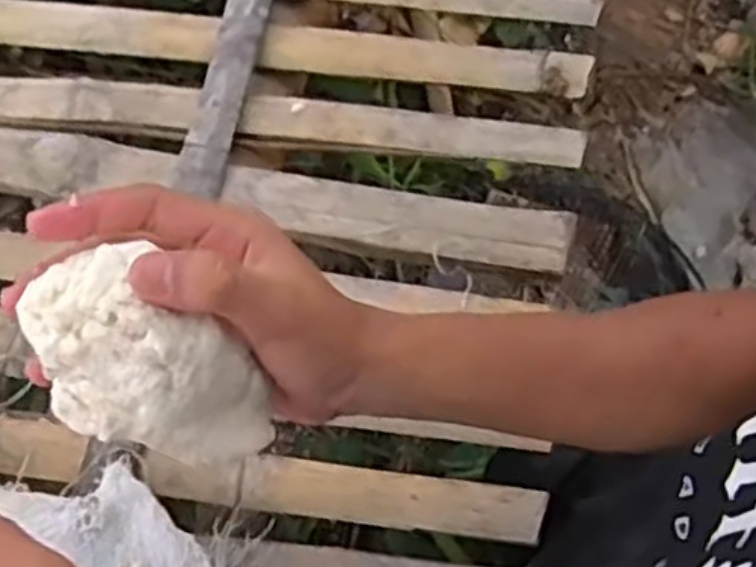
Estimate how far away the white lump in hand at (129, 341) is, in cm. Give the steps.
Edge pixels: (25, 289), (273, 439)
True size ≈ 11.8 cm
Size in the image = √((273 - 25)² + (439 - 289)²) = 290 px
Focal length ≈ 920 px
Depth = focal length · true size / size in the image = 920 · 11.8 / 290 = 37.4 cm
